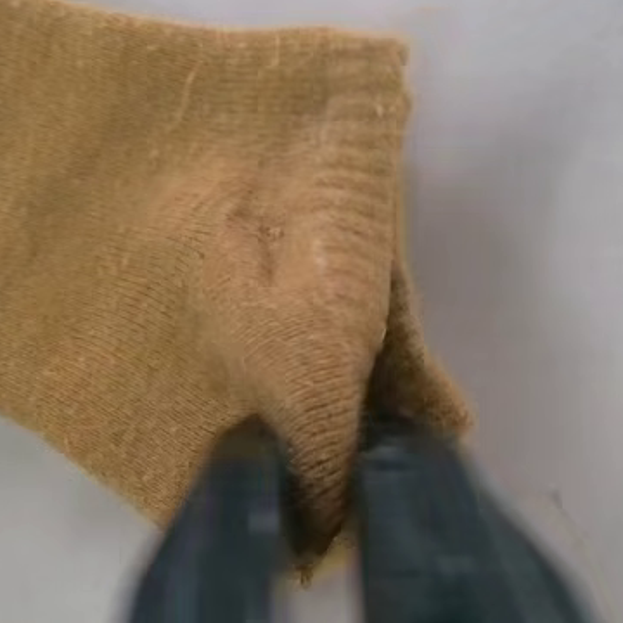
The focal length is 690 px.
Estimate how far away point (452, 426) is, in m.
0.092
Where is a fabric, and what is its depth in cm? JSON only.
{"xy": [116, 224], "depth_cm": 10.7}
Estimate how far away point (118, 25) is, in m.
0.108
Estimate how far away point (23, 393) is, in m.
0.110
